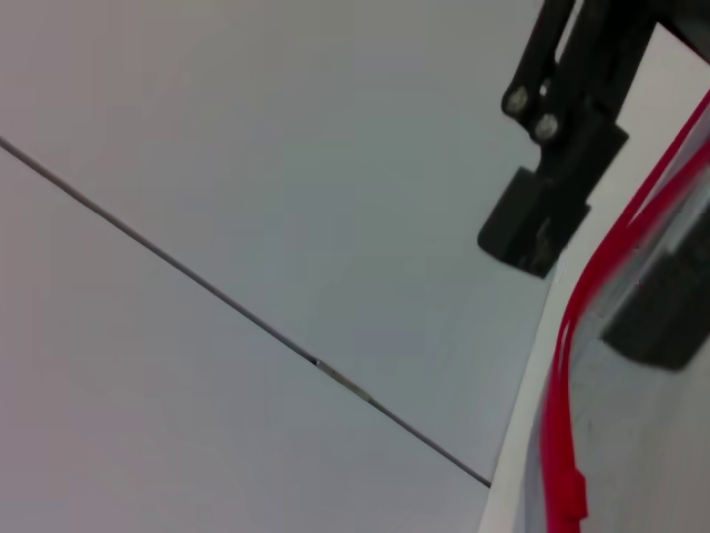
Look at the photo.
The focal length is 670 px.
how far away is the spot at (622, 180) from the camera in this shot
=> 51.1 cm
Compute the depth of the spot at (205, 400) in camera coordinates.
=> 33.2 cm
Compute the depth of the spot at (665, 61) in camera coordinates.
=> 54.1 cm
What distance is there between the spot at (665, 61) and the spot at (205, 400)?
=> 44.6 cm
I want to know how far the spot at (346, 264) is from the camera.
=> 38.8 cm
